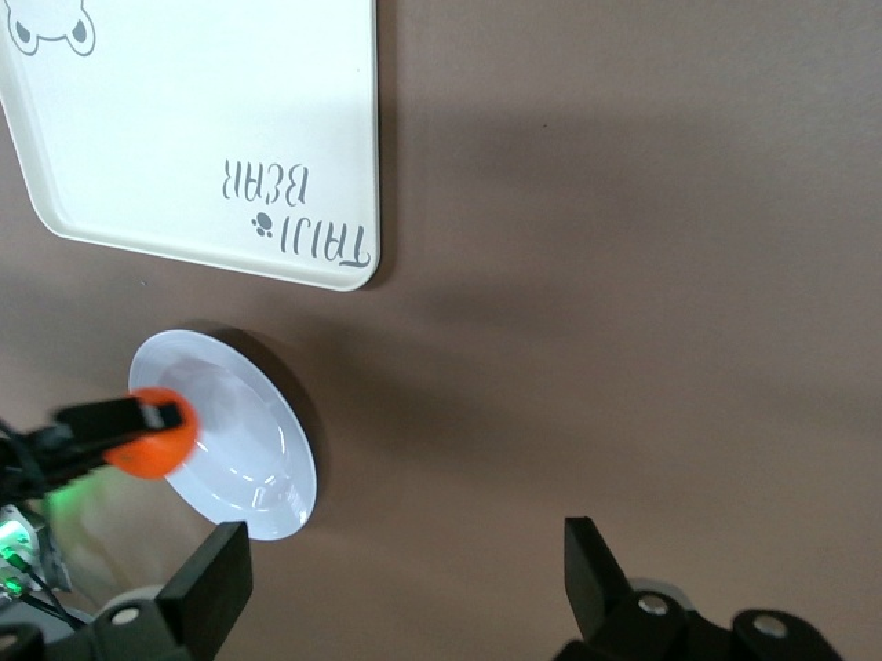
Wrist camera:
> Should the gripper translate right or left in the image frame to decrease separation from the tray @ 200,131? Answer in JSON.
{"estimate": "left"}
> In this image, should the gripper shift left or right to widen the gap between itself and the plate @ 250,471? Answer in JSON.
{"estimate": "right"}
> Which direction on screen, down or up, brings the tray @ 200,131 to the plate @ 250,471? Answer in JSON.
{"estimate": "down"}
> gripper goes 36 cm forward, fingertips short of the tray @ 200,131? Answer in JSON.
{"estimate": false}
